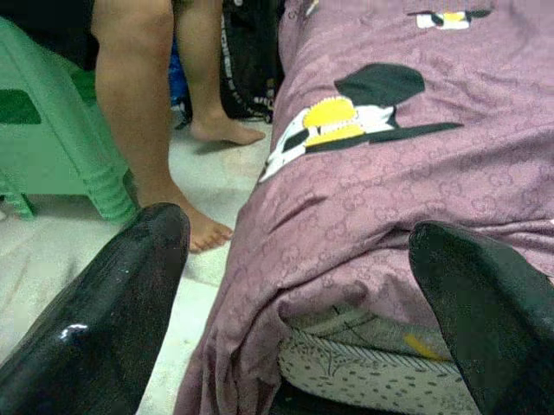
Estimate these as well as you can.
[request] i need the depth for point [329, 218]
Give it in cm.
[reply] 25.4 cm from the camera.
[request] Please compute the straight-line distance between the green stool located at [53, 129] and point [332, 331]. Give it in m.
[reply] Straight line: 0.756 m.
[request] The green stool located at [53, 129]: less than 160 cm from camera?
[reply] Yes.
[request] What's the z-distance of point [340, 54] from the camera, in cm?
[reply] Looks like 54.2 cm.
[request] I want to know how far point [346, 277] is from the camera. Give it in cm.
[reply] Depth: 23.2 cm.
